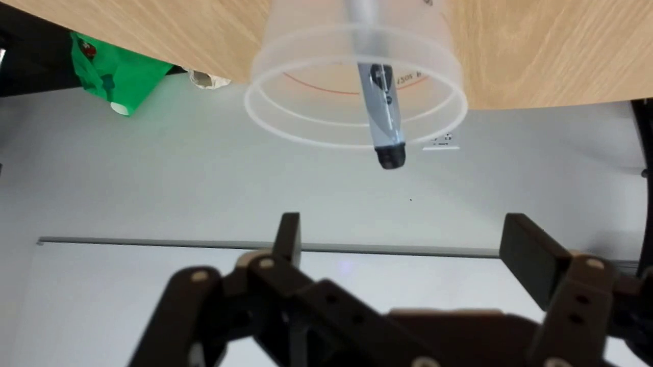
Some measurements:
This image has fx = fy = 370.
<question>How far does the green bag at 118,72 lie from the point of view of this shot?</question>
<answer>4.8 feet</answer>
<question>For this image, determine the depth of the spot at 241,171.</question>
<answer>4.9 feet</answer>
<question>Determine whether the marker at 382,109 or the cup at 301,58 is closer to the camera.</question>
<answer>The cup</answer>
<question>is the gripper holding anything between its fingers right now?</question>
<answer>no, nothing between them</answer>
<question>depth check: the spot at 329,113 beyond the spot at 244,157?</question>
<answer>No</answer>
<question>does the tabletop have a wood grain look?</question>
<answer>yes, light wood grain</answer>
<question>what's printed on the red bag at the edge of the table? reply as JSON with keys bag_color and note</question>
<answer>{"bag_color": "green", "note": "no red bag here, the bag by the table edge is green, and I can't make out its print clearly"}</answer>
